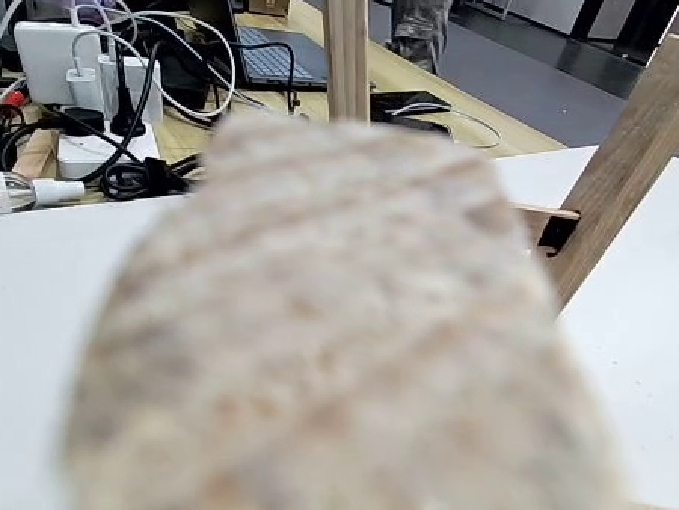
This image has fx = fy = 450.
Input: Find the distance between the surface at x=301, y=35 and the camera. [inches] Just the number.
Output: 42.1
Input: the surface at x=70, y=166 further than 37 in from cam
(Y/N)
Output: N
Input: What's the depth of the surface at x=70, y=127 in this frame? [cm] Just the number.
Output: 48.7
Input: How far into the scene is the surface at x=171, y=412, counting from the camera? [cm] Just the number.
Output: 4.8
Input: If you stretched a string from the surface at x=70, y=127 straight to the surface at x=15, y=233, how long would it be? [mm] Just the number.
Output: 151
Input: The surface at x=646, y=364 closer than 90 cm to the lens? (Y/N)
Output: Y
